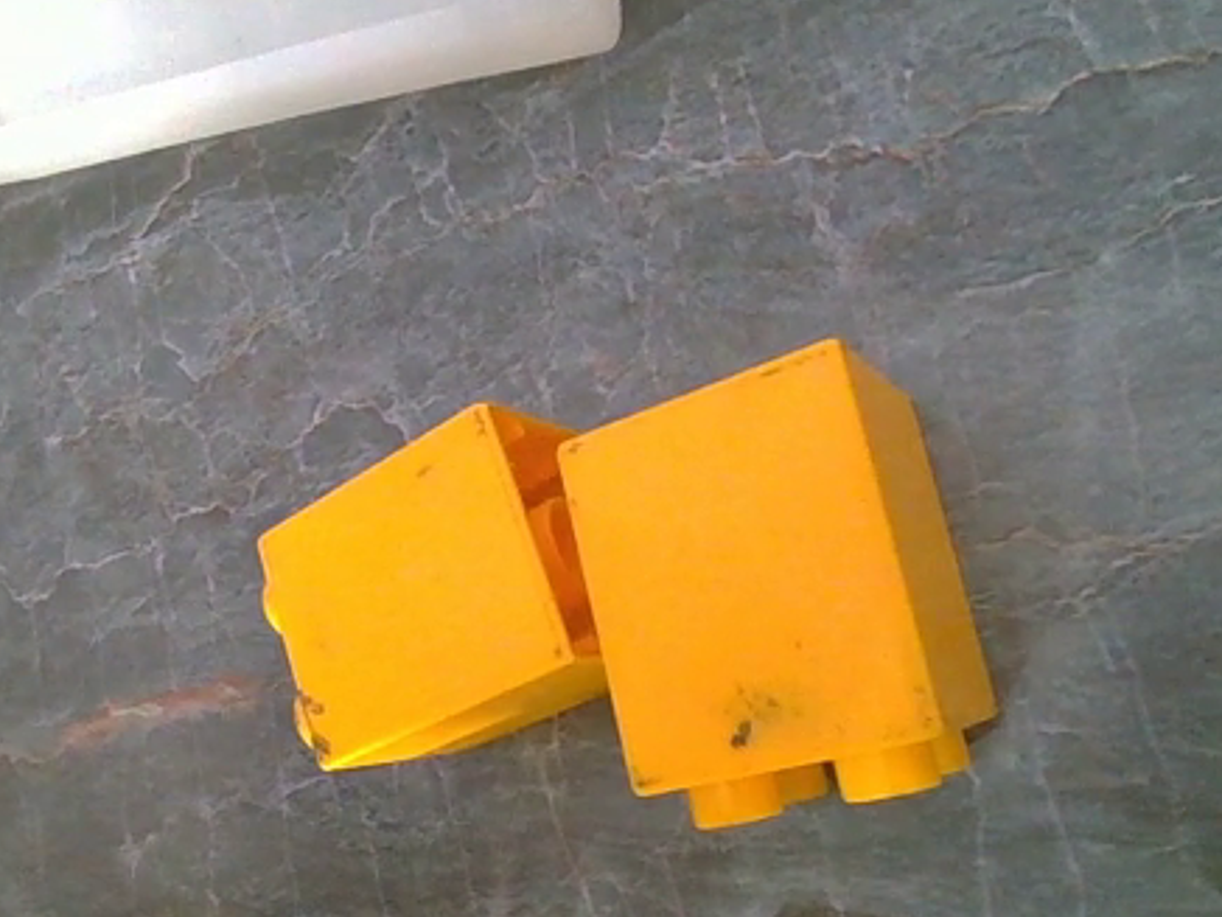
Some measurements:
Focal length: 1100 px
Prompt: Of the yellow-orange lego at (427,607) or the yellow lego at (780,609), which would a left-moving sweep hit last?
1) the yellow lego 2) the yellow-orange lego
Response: 2

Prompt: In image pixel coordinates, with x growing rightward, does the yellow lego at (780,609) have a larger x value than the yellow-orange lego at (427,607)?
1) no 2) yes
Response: 2

